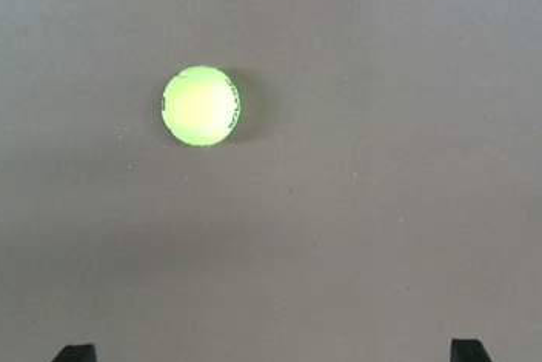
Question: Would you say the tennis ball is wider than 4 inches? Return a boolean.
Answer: False

